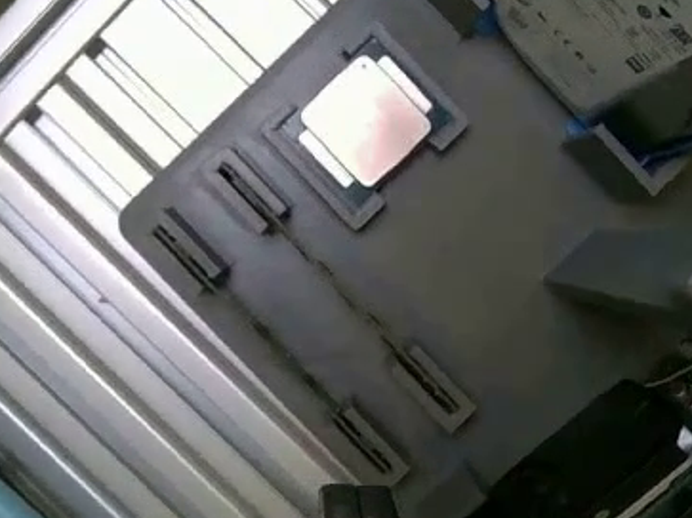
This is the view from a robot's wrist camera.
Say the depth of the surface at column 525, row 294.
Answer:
It's 32.2 cm away.
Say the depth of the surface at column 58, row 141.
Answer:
It's 32.5 cm away.
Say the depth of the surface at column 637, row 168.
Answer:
It's 28.6 cm away.
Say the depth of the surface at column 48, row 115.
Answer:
It's 32.4 cm away.
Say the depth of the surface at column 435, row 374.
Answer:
It's 30.4 cm away.
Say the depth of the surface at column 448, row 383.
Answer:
It's 30.3 cm away.
